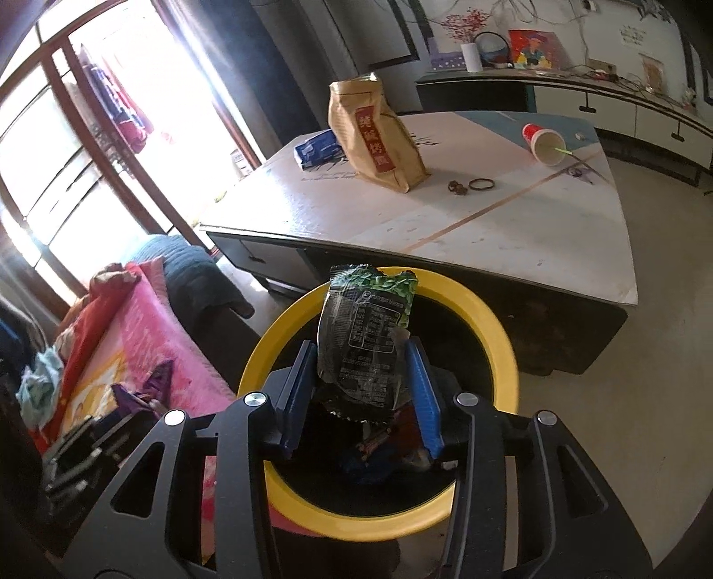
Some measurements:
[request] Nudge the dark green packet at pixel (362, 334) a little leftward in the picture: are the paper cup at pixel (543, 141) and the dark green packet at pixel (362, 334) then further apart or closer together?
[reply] Further apart
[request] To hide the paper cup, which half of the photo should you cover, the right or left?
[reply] Right
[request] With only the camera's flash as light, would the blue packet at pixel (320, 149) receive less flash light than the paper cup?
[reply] Yes
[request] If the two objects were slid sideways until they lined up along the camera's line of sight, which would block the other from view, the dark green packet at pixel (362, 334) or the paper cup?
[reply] The dark green packet
